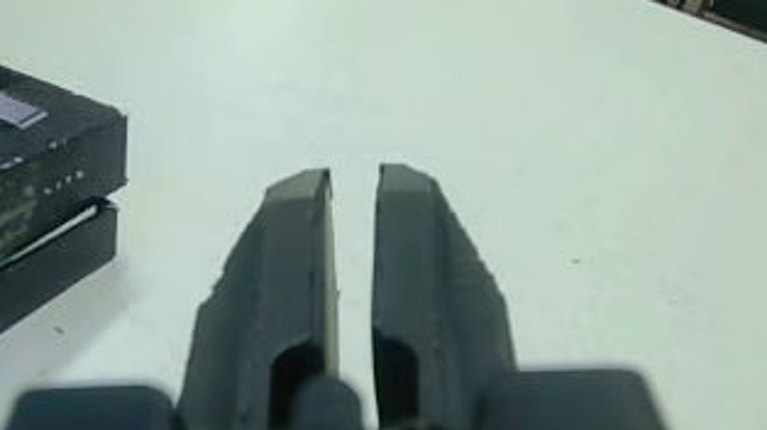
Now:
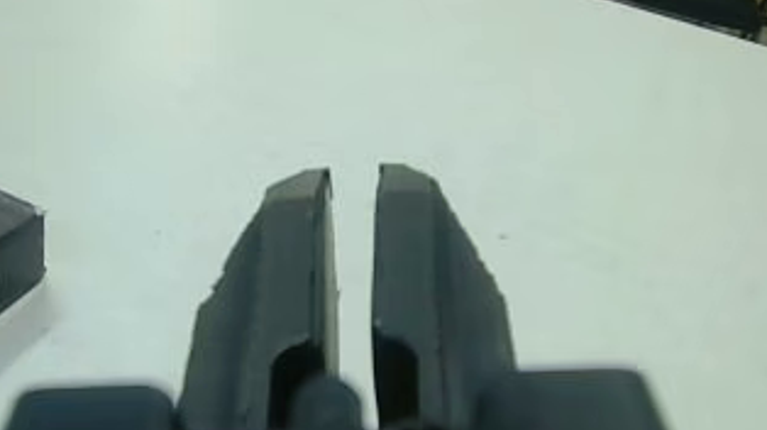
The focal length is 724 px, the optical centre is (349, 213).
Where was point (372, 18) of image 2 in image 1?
[462, 25]
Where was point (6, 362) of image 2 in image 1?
[87, 336]
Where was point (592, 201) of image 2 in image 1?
[669, 235]
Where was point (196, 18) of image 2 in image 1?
[289, 12]
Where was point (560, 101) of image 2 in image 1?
[647, 127]
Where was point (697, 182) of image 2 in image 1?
out of view
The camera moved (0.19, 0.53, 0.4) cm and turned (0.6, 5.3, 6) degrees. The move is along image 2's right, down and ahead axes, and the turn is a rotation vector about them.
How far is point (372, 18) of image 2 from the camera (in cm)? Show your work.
In image 1: (462, 25)
Lens distortion: small
Without the rotation = (462, 25) rotated by (-0.6, -5.3, -6) degrees = (375, 28)
Disparity in y = 28 − 18 = 10 px
Pixels from centre = 28 − 213 = -185 px
Depth = (focal length × move down − pixels from centre × move ahead) / disparity = (724 × 0.53 − (-185) × 0.4) / 10 = (383.72 − (-74)) / 10 = 457.72 / 10 = 45.8 cm
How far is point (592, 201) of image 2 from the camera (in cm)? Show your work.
In image 1: (669, 235)
Lens distortion: small
Without the rotation = (669, 235) rotated by (-0.6, -5.3, -6) degrees = (593, 213)
Disparity in y = 213 − 201 = 12 px
Pixels from centre = 213 − 213 = 0 px
Depth = (focal length × move down − pixels from centre × move ahead) / disparity = (724 × 0.53 − 0 × 0.4) / 12 = (383.72 − 0) / 12 = 383.72 / 12 = 32.0 cm
